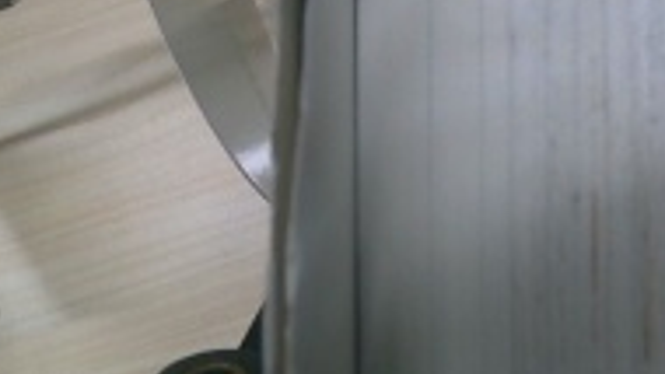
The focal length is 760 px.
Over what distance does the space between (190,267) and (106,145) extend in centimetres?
5.8

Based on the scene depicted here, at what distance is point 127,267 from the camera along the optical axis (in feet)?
1.001

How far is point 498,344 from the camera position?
5.9 cm

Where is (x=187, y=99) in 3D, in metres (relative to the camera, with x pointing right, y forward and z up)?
(-0.054, 0.308, 0.034)

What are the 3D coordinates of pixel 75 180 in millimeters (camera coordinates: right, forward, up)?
(-96, 311, 2)

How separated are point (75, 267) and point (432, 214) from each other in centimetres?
27.0

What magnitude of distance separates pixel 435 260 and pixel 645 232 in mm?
17

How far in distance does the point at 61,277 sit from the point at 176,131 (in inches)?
2.78

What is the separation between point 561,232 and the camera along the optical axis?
58 millimetres

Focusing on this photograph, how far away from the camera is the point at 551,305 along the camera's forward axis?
5.8 cm

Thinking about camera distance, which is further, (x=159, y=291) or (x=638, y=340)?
(x=159, y=291)

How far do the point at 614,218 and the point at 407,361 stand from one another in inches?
0.79

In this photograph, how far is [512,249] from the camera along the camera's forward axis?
0.192ft

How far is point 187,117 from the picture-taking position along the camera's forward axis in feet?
1.009

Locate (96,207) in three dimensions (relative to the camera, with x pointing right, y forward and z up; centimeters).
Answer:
(-8.8, 30.9, -0.8)

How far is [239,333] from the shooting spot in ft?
0.973

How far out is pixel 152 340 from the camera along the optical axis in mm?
301

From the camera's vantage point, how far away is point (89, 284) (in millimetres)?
307

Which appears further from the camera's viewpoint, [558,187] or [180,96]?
[180,96]
